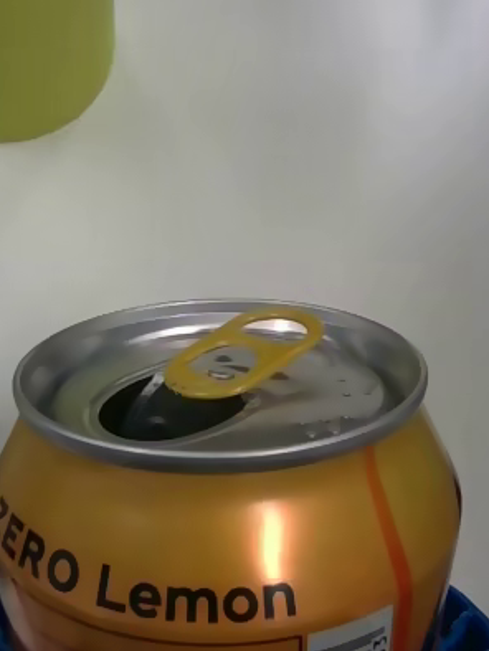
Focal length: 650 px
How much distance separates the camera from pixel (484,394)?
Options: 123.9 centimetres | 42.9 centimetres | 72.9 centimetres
42.9 centimetres
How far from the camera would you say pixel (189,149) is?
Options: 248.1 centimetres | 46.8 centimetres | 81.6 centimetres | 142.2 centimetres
46.8 centimetres
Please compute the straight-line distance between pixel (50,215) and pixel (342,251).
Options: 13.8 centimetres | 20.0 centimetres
20.0 centimetres
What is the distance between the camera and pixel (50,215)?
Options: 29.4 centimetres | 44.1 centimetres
44.1 centimetres
